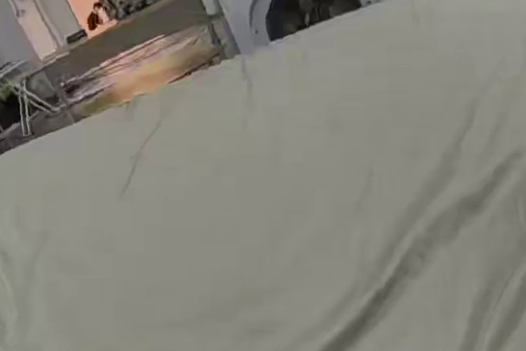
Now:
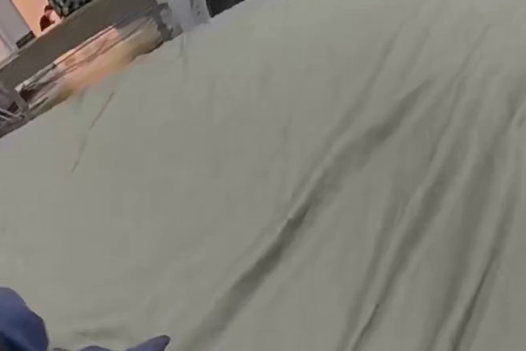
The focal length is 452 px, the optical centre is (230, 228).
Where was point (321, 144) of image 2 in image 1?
[407, 207]
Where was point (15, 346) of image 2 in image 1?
moved
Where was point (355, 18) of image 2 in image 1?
[435, 67]
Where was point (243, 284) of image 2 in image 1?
out of view
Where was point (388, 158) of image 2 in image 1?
[480, 236]
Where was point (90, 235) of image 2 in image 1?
[145, 268]
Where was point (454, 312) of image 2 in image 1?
out of view
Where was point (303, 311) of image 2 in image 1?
out of view
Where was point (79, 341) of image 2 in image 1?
out of view
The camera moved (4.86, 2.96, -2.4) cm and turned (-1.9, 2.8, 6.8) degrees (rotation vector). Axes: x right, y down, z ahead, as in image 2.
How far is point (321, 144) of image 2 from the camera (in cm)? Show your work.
Match in image 1: (407, 207)
Lens distortion: too large to triangulate
Estimated depth ~ 40.4 cm
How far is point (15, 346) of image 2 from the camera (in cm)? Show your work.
Match in image 1: it moved, so can't triangulate
Estimated depth ~ 25.6 cm
